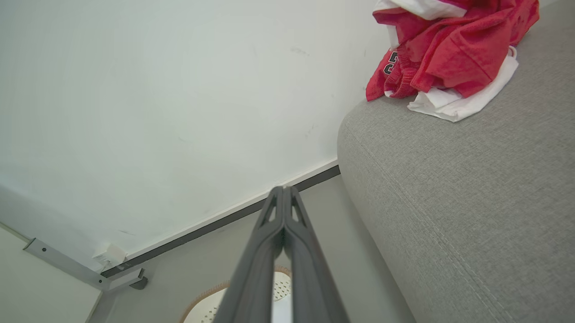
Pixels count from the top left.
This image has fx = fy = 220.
The spot at pixel <133, 78> lies at roughly 56.8 cm from the camera.
The actual distance between the spot at pixel <322, 22> and the spot at pixel <347, 60> is close to 11.5 cm.
Of the two, the spot at pixel <322, 22> and the spot at pixel <452, 119>, the farther is the spot at pixel <322, 22>.
Depth-wise, of the spot at pixel <466, 286> and the spot at pixel <120, 82>, the nearer is the spot at pixel <466, 286>.
The estimated depth of the spot at pixel <347, 60> from the camera is 59.6 cm.
